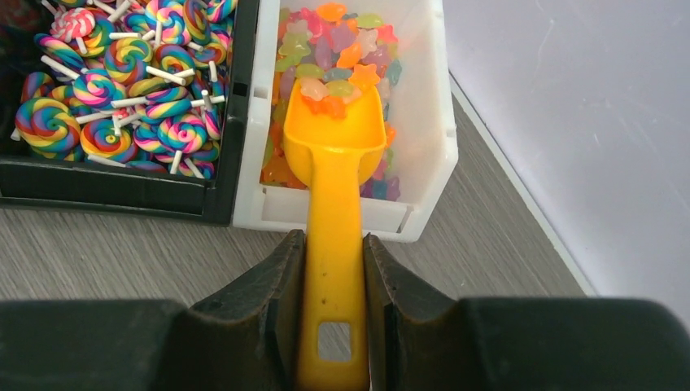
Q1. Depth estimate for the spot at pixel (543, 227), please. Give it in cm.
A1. 32 centimetres

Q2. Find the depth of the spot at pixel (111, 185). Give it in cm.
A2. 17 centimetres

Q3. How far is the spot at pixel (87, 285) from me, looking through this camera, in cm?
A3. 19 centimetres

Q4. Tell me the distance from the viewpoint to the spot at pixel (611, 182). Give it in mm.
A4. 286 millimetres

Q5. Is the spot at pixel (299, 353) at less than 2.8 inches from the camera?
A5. no

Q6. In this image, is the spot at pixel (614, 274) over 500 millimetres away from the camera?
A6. no

